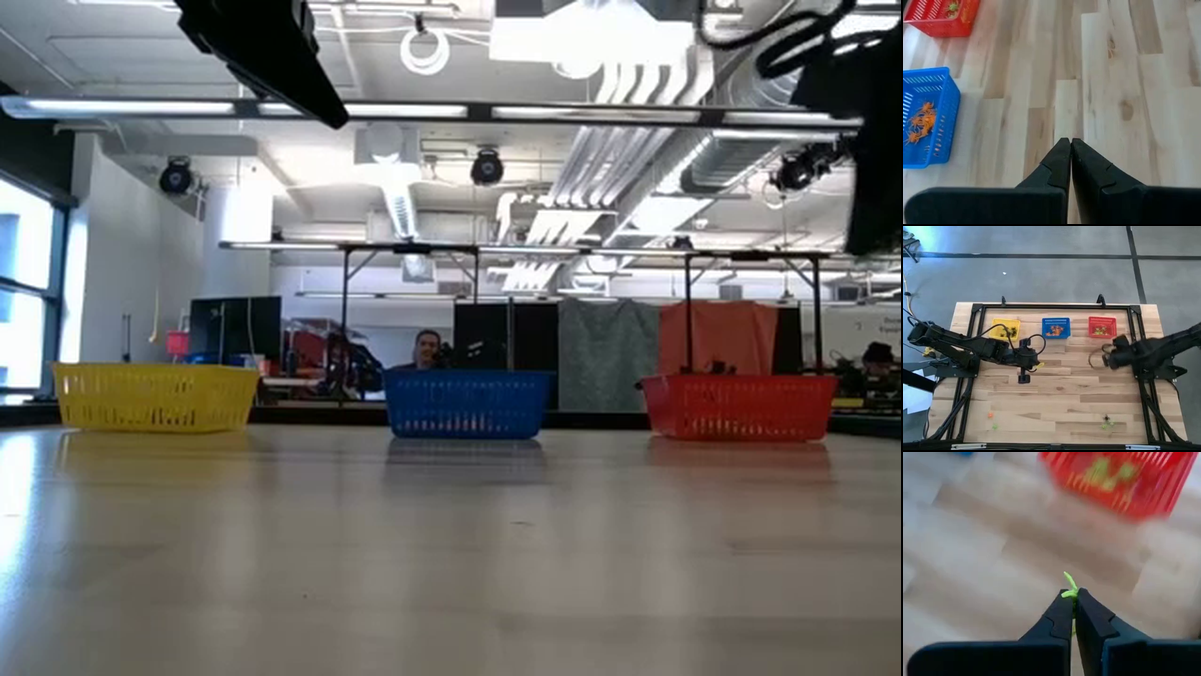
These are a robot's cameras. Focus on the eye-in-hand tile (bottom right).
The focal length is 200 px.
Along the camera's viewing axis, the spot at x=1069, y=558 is 254mm out.
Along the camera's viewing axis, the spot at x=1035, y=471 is 279mm out.
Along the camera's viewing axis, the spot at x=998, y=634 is 241mm out.
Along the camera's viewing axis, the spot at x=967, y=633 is 243mm out.
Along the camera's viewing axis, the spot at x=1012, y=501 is 272mm out.
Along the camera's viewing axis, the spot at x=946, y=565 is 260mm out.
